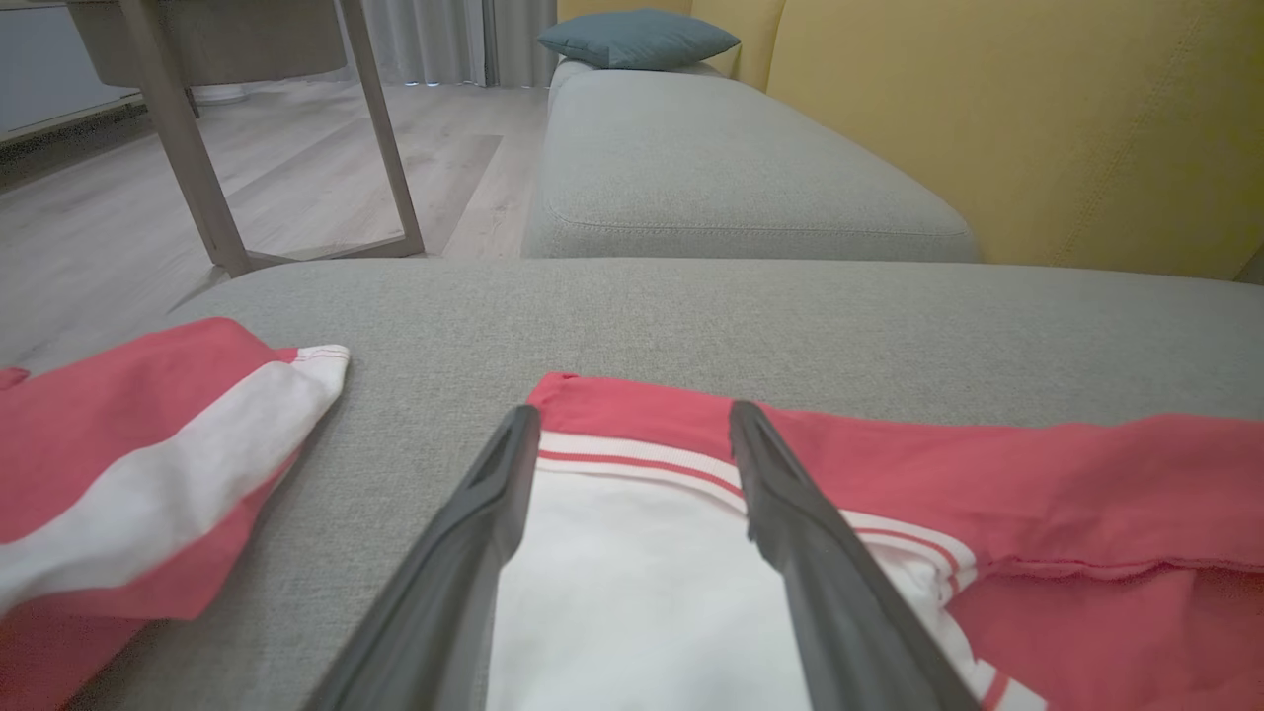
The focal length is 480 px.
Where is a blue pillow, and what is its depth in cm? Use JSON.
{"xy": [637, 37], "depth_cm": 138.8}
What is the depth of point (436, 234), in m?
1.274
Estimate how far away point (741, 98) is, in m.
1.096
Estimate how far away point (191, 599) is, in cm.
12.5
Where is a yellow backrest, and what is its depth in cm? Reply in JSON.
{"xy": [1036, 119], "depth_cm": 54.6}
